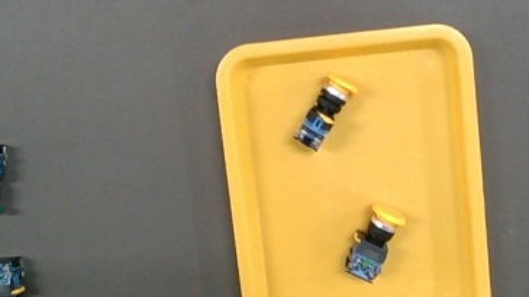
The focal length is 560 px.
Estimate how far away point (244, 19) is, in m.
0.610
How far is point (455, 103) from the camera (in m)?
0.586
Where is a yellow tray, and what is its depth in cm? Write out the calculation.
Pixel: (399, 148)
Opposite edges: (231, 202), (482, 176)
Size in the image = sqrt((482 - 231)^2 + (202 - 176)^2) = 252 px
True size: about 26.5 cm
Depth = focal length * true size / size in the image = 560 * 26.5 / 252 = 58.9 cm
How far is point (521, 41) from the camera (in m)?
0.591
